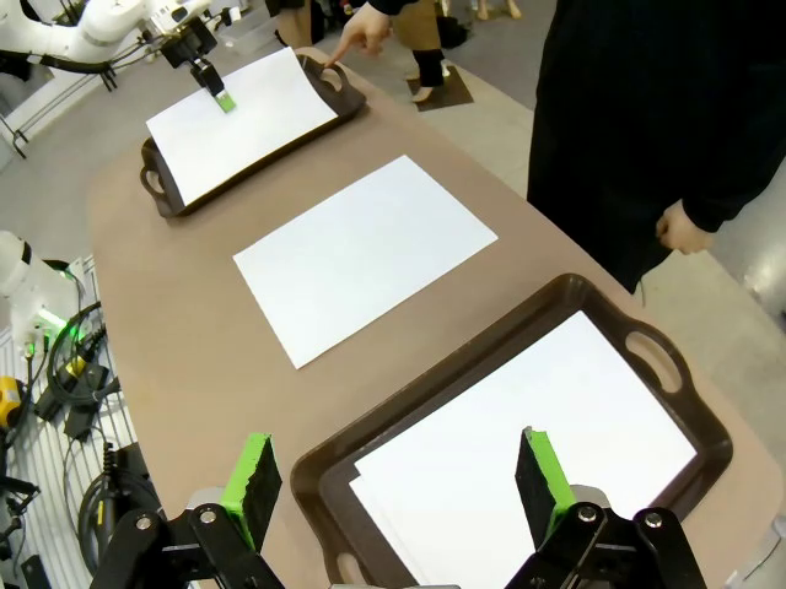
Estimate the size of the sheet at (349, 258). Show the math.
Physical size ≈ 29.2 cm
Endpoints: (264, 313), (449, 195)
Size in pixels = sqrt((449 - 264)^2 + (313 - 195)^2) = 219 px
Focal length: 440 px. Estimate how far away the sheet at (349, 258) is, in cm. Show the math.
Distance = focal length * physical size / size in pixels = 440 * 29.2 / 219 = 58.7 cm
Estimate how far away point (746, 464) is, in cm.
35.9
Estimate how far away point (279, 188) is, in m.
0.65
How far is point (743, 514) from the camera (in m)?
0.33
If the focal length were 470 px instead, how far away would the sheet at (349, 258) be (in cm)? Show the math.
Distance = focal length * physical size / size in pixels = 470 * 29.2 / 219 = 62.7 cm
